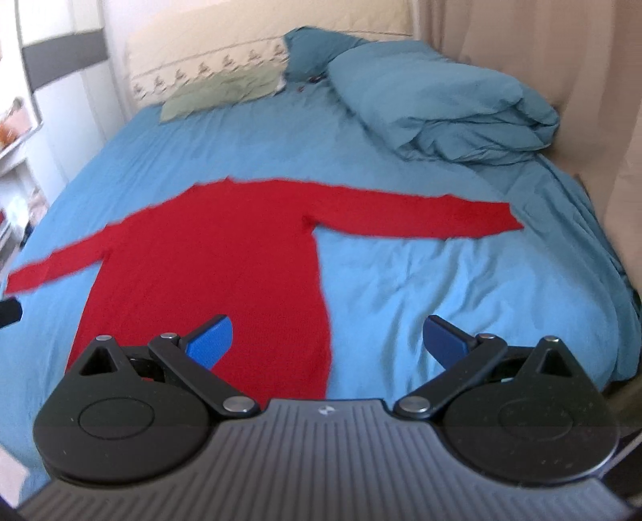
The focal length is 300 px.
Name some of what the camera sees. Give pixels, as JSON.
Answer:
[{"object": "curtain", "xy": [602, 100]}]

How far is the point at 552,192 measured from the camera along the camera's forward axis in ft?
1.818

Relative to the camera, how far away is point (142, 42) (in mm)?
1209

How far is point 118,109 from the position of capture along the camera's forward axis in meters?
1.446

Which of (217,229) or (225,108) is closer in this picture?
(217,229)

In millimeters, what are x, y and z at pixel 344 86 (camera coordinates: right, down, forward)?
(67, -592, 944)

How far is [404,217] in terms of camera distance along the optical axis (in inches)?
20.69

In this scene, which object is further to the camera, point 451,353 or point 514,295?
point 514,295

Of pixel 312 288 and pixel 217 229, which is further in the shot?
pixel 217 229

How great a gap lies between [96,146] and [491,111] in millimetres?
1836

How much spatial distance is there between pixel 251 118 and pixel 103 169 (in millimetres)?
624

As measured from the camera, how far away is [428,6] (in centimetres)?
98.0

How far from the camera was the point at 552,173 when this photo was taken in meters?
0.604

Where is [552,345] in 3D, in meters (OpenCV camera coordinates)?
(0.071, 0.029, 0.070)

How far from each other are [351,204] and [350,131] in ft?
1.213

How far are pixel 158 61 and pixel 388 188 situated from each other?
1.689 m

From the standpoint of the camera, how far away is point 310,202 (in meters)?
0.576

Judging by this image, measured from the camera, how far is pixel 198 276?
0.458 m
